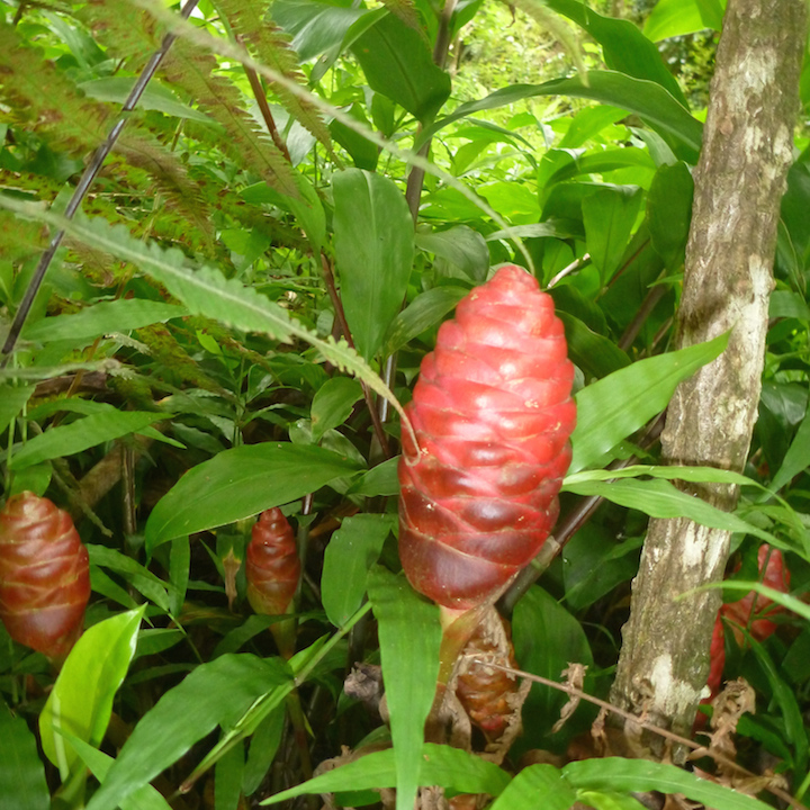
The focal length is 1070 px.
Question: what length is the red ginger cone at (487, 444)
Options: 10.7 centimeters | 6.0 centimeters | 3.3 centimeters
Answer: 10.7 centimeters

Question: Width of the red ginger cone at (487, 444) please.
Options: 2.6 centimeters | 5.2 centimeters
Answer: 5.2 centimeters

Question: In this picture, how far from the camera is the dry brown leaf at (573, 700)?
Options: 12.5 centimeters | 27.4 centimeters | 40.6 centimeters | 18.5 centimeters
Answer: 40.6 centimeters

